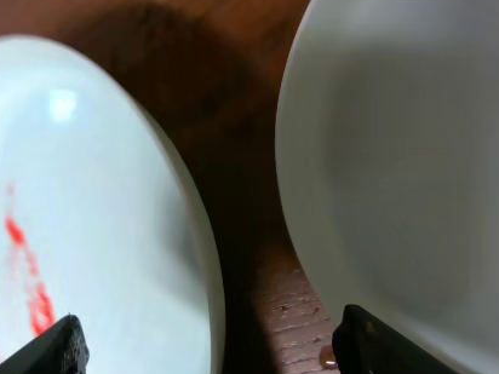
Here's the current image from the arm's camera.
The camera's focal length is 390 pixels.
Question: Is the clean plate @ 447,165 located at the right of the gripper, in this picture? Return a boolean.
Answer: true

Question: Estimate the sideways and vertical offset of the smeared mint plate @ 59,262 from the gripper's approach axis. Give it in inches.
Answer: Move the gripper 2.8in left and 1.5in down.

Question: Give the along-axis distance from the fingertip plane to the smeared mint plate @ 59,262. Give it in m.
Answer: Roughly 0.090m ahead of the tips.

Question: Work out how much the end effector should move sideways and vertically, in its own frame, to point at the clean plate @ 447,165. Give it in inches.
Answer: You'd move 2.9in right and 1.2in up.

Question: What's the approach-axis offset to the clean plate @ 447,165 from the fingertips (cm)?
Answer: 4.1cm along the approach axis.

